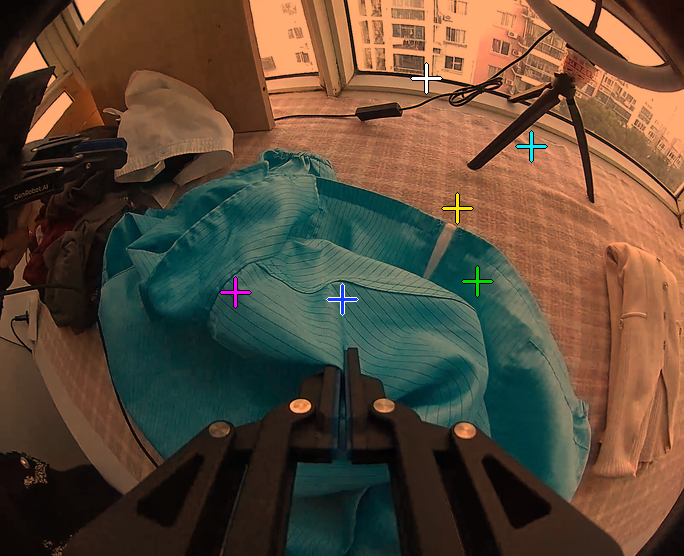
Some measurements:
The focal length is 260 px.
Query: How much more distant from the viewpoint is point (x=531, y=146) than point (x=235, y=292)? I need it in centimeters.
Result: approximately 16.6cm
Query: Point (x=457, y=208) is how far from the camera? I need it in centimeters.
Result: approximately 26.1cm
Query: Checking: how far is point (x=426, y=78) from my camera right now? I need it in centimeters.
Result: approximately 34.1cm
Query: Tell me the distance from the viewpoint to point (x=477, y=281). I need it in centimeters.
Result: approximately 19.8cm
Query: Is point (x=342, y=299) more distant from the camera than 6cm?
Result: yep
